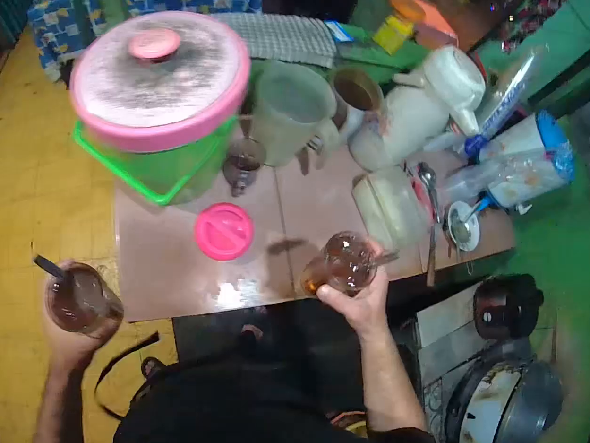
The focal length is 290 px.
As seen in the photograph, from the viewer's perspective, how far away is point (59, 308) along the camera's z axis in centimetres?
22.4

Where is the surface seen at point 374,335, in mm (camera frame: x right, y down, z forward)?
(114, 156, 376)

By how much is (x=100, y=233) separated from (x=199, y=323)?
695mm

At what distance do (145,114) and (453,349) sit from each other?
1269mm

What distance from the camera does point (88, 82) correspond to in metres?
0.290

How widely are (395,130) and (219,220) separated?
453mm

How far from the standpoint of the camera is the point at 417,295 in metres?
1.616

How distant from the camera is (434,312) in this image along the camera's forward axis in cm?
101.6

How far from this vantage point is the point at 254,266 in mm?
651

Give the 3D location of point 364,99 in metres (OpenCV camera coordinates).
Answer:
(0.172, -0.292, 0.646)

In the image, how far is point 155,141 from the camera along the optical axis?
0.314 metres

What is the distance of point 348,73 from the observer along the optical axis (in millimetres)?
616

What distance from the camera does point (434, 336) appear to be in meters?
0.997

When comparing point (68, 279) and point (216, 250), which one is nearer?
point (68, 279)

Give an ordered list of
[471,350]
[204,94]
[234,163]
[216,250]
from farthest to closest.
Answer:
[471,350] > [234,163] > [216,250] > [204,94]

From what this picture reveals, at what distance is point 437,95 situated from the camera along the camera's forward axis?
50.4 cm

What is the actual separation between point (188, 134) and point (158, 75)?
98mm

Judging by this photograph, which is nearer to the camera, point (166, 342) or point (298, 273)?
point (298, 273)

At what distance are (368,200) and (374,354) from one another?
418 millimetres

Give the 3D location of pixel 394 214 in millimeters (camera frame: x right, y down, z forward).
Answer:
(255, -19, 718)

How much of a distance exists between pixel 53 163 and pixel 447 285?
7.929ft

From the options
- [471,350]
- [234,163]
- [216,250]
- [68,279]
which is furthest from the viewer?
[471,350]
